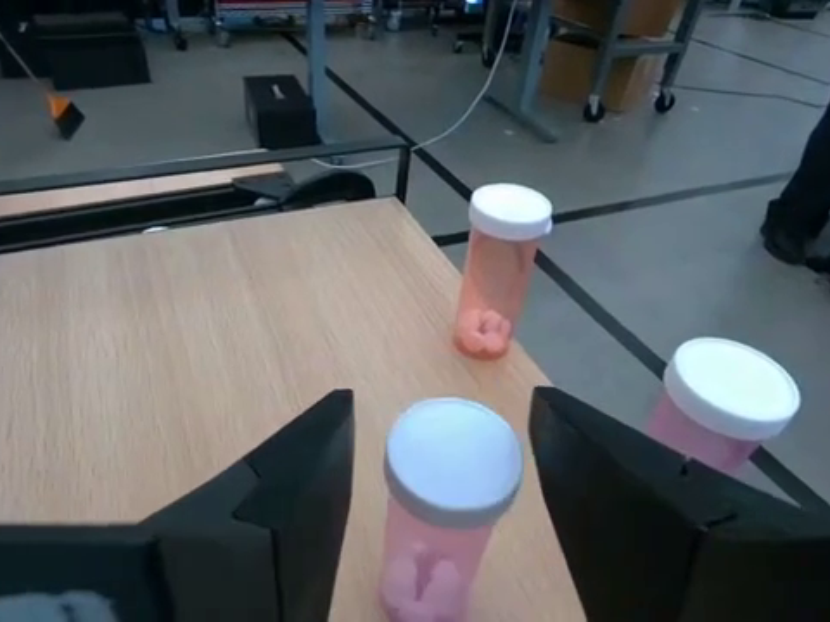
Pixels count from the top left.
**Question:** From the camera's angle, does the white cap @ 734,389 head right if it's pushed at the pink medicine bottle @ 510,208?
**Answer:** no

**Question:** Would pulling the white cap @ 734,389 toward the pink medicine bottle @ 510,208 mean dragging it to the right in the image?
**Answer:** no

**Question:** First claim: the pink medicine bottle @ 510,208 is not nearer the camera than the white cap @ 734,389. Second claim: the white cap @ 734,389 is not nearer the camera than the pink medicine bottle @ 510,208. Which is accurate, the first claim or the second claim?
**Answer:** the first claim

**Question:** Would the pink medicine bottle @ 510,208 need a longer hook than the white cap @ 734,389 to pull it in to the camera?
**Answer:** yes

